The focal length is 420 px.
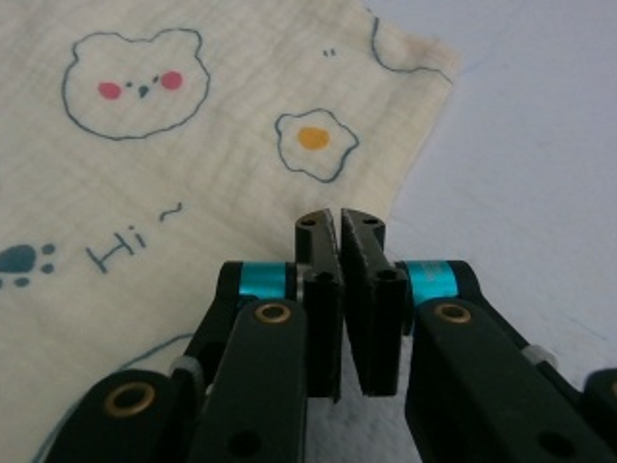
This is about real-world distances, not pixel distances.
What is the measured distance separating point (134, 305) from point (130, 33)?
110 millimetres

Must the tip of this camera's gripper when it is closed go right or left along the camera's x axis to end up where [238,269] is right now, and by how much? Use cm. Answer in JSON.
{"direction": "left", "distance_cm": 1.8}

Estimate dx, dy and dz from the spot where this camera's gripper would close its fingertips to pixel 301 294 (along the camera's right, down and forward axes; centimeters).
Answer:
(-0.6, 0.5, -3.5)

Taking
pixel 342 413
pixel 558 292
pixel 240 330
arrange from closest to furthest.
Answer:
pixel 240 330 → pixel 342 413 → pixel 558 292

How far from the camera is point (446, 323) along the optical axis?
0.067 m

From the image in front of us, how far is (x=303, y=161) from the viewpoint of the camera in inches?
5.28

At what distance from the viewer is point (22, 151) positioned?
126 mm

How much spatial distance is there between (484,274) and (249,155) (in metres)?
0.079

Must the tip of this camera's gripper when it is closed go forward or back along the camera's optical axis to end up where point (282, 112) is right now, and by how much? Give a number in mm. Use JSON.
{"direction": "forward", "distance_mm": 31}

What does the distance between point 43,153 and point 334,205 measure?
92 millimetres

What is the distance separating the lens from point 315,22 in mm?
170

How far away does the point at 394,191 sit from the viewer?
0.132 metres

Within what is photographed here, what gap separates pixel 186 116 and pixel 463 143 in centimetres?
9.4

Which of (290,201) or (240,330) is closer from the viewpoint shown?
(240,330)

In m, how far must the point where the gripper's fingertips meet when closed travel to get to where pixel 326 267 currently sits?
0.034

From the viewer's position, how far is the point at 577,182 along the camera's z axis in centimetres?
14.1

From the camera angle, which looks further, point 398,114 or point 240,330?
point 398,114

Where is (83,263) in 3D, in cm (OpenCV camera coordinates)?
(-6.0, 0.9, 11.0)

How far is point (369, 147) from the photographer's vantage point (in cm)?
14.0

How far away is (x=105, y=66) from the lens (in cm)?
14.7

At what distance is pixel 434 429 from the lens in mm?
65

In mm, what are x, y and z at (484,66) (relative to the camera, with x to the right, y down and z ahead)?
(69, -65, 166)

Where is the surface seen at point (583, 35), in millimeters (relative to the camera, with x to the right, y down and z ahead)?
(117, -84, 182)

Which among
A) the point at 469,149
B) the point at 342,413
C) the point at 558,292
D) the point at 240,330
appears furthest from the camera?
the point at 469,149

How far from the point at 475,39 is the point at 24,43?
17.5 centimetres

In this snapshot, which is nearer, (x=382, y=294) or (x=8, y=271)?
(x=382, y=294)

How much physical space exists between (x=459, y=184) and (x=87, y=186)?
0.115 m
